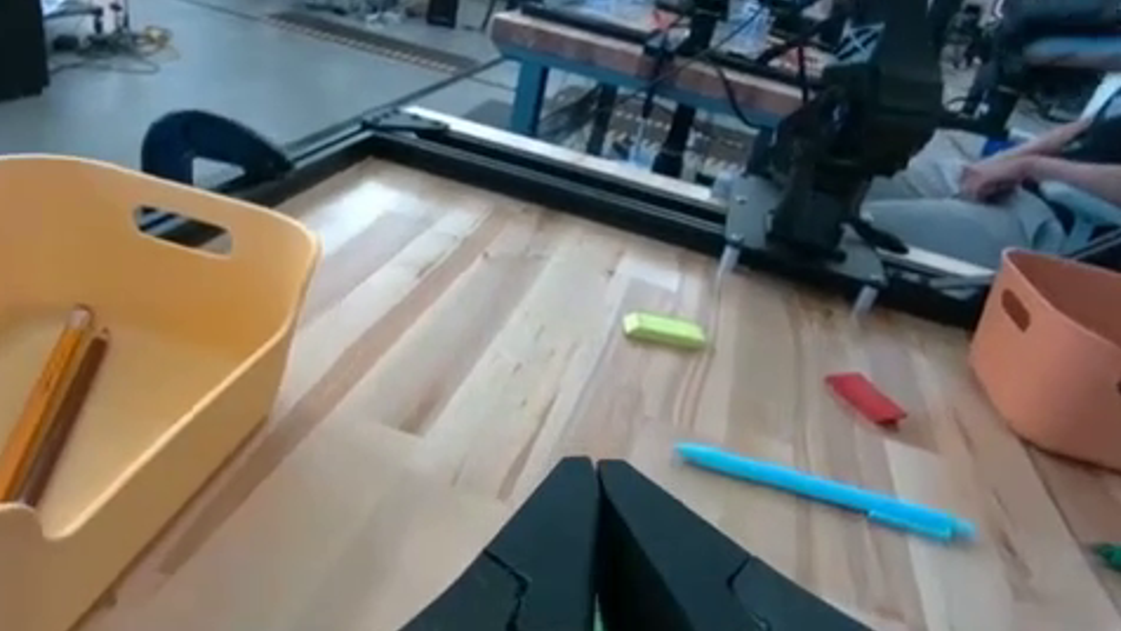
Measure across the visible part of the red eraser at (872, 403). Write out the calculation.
Actual size ≈ 4.4 cm
Edge pixels: (838, 375), (896, 423)
Apparent size = √((896 − 838)² + (423 − 375)²) = 75 px
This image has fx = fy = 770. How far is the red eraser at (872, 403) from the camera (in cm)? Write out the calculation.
Depth = focal length × actual size / apparent size = 770 × 4.4 / 75 = 45.2 cm
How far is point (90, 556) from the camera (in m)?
0.211
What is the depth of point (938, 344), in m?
0.542
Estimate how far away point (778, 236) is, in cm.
59.4
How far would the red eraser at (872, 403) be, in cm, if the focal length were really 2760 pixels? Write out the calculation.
Depth = focal length × actual size / apparent size = 2760 × 4.4 / 75 = 161.9 cm
